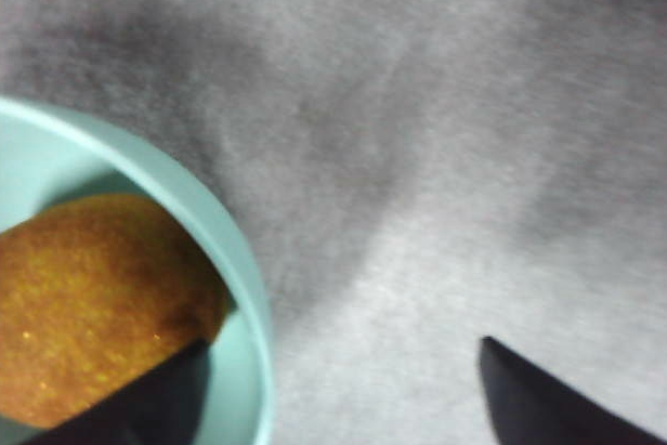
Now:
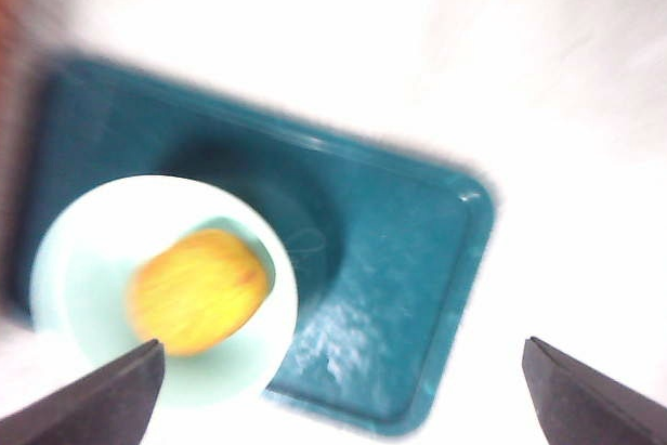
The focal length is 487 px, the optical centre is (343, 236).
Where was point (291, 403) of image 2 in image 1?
out of view
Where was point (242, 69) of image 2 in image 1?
out of view
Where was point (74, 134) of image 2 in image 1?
out of view
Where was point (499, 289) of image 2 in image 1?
out of view
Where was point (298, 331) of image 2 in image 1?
out of view
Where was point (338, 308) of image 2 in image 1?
out of view
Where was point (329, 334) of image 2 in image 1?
out of view
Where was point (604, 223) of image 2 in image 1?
out of view
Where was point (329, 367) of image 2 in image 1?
out of view
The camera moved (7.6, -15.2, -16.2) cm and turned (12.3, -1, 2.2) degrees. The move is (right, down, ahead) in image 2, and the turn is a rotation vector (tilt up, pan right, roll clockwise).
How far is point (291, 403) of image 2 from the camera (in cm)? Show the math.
In image 1: out of view, so can't triangulate
Depth ≈ 29.5 cm
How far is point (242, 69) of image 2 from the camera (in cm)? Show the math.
In image 1: out of view, so can't triangulate
Depth ≈ 26.6 cm
